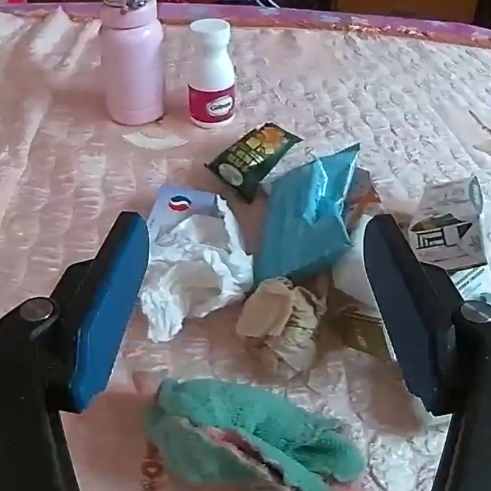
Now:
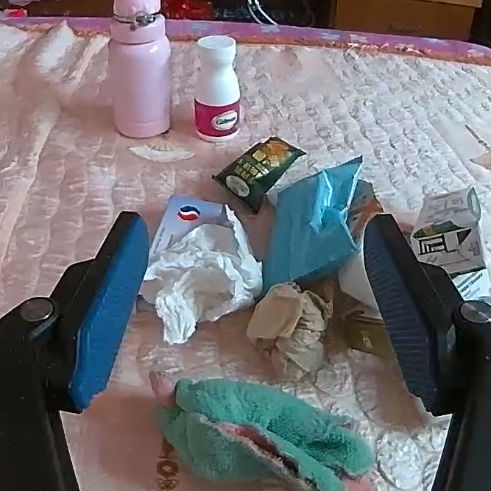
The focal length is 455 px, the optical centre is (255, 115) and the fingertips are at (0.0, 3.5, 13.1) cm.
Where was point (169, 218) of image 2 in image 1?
[159, 208]
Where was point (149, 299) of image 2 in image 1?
[138, 296]
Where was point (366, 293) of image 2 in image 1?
[363, 290]
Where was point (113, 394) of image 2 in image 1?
[105, 393]
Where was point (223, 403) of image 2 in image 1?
[207, 406]
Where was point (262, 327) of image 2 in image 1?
[251, 324]
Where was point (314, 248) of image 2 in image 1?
[308, 241]
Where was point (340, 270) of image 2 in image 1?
[334, 265]
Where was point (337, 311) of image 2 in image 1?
[331, 307]
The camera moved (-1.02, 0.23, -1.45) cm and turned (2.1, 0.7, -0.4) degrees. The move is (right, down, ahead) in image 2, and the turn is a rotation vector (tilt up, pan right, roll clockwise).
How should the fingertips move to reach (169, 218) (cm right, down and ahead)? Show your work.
Match in image 1: (159, 208)
Lens distortion: small
Corrected for the turn = (159, 208) rotated by (-2.1, -0.7, 0.4) degrees = (152, 225)
Disparity in x = 152 - 169 = -17 px
Pixels from centre = 152 - 255 = -103 px
Depth = (focal length * move right - pixels from centre * move ahead) / disparity = (455 * (-1.02) - (-103) * (-1.45)) / (-17) = (-464.1 - 149.35) / (-17) = -613.45 / (-17) = 36.1 cm
Right of the camera ~ -7.0 cm
Down from the camera ~ 8.4 cm
Offset = (right, down, depth) - fingertips = (-7.0, 8.4, 36.1) - (0.0, 3.5, 13.1) = (-7.0, 4.9, 23.0) cm
Would the fingertips close on that exact spot? no
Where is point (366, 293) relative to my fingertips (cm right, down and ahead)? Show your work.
Match in image 1: (363, 290)
Lens distortion: too large to triangulate
Depth by eye ~ 25.6 cm
Right of the camera ~ 6.8 cm
Down from the camera ~ 10.9 cm
Offset = (right, down, depth) - fingertips = (6.8, 10.9, 25.6) - (0.0, 3.5, 13.1) = (6.8, 7.4, 12.5) cm
Would the fingertips close on that exact spot? no
